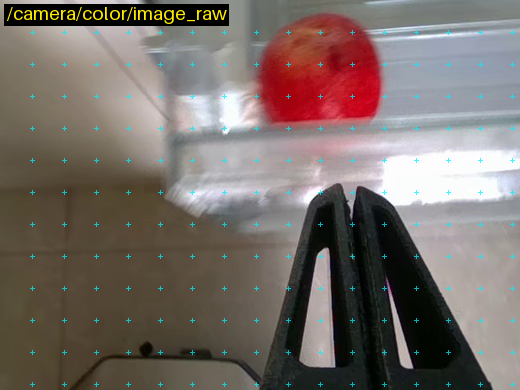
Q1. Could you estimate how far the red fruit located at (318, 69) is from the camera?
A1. around 30.5 cm

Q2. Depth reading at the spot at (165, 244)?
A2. around 125.7 cm

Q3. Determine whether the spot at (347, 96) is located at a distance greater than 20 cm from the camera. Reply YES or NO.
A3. YES

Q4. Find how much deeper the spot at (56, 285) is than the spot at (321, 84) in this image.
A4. around 97.4 cm

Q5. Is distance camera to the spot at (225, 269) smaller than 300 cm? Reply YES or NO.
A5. YES

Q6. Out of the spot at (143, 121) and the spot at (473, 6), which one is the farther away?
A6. the spot at (143, 121)

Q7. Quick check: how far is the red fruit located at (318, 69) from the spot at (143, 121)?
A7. around 62.2 cm

